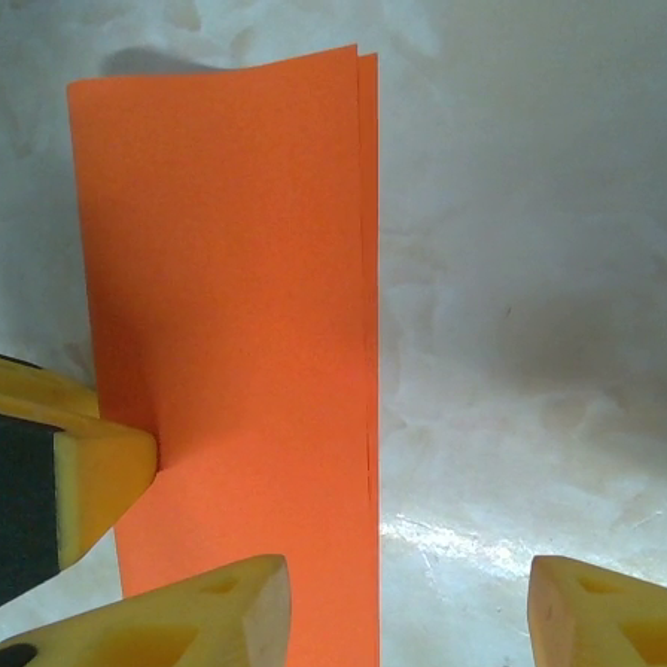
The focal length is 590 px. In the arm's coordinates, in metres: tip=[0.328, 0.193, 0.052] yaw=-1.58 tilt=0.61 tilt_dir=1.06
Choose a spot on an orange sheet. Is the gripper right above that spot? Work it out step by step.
Orange sheet: pixel (225, 182)
Where the gripper would land: (508, 495)
Offset right in the picture ≈ -0.076 m
Offset up in the picture ≈ 0.071 m
Picture right, in the arm's axes = (cos(yaw), sin(yaw)) = (cos(-1.58), sin(-1.58)) = (-0.009, -1.000)
Picture up, in the arm's axes = (-sin(yaw), cos(yaw)) = (1.000, -0.009)
Move = offset right × picture right + offset up × picture up = -0.076 × (-0.009, -1.000) + 0.071 × (1.000, -0.009) = (0.072, 0.075) m
Goal = tip + move = (0.328, 0.193) + (0.072, 0.075) = (0.400, 0.268) m
Length of the move = √(0.072² + 0.075²) = 0.104 m
Lined up (within 0.02 m)? 0.104 ≥ 0.02, so no
